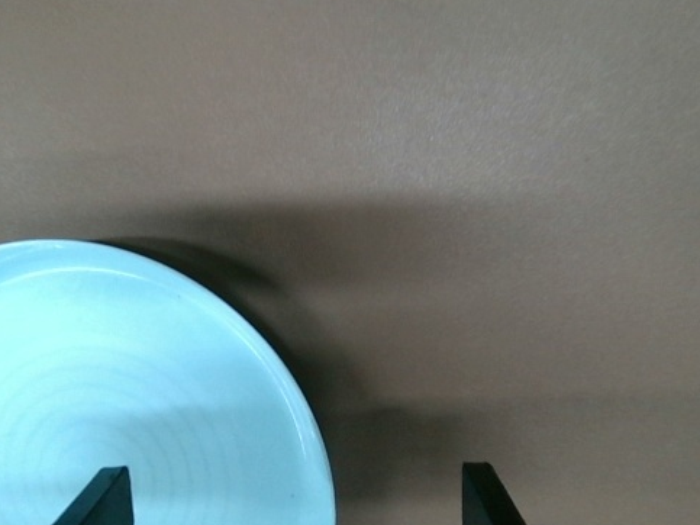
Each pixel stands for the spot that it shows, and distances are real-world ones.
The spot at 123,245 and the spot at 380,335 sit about 9.7 centimeters from each other.
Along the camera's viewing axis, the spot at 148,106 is 19.1 centimeters out.
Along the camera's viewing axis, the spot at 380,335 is 19.7 centimeters out.
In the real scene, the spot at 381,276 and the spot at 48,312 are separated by 12.2 centimeters, point to point.
